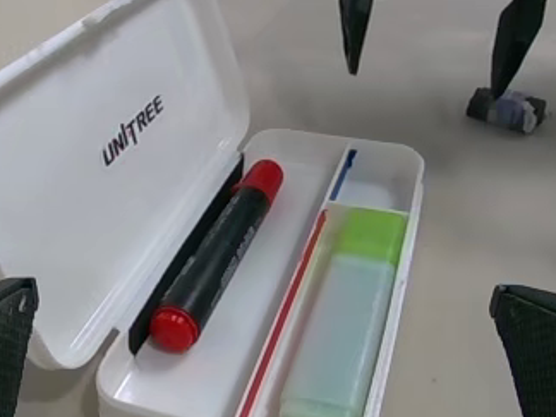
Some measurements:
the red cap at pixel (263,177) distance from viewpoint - 29.7 centimeters
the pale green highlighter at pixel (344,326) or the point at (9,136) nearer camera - The point at (9,136)
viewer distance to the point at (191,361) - 22.5 centimeters
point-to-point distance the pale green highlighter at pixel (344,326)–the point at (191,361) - 5.3 centimeters
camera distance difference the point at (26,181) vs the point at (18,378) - 9.3 centimeters
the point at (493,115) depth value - 38.2 centimeters
